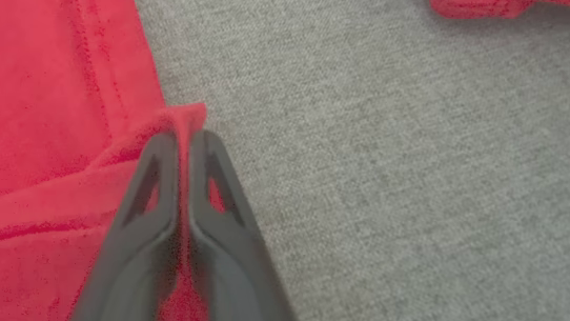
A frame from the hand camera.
- point (469, 31) to point (414, 167) depth separation: 24mm
- how much farther point (467, 40) is than point (503, 276): 33mm
- distance camera to point (281, 59): 150mm
- depth of point (360, 59): 152mm
- point (424, 29) depth: 159mm
- est. distance point (467, 40) to point (503, 276): 69mm
- 3D dist point (469, 31) to point (360, 59): 35mm
